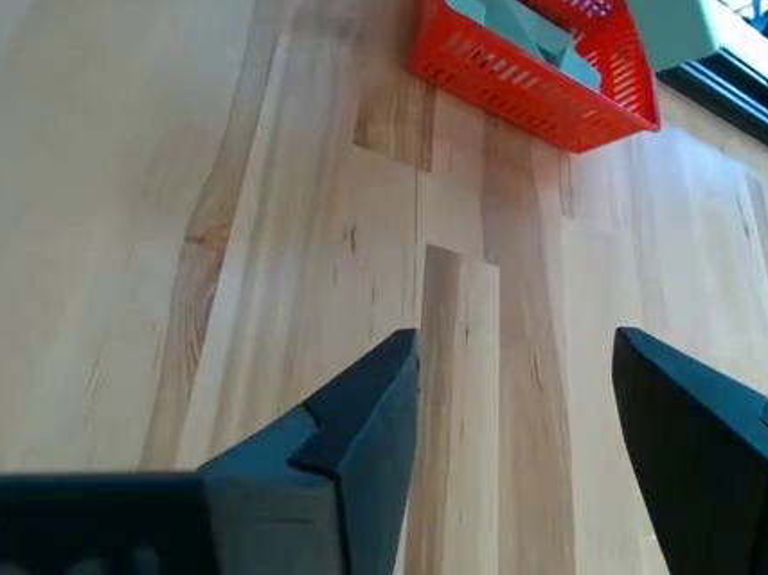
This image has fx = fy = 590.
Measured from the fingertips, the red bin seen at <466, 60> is 9.1in away.
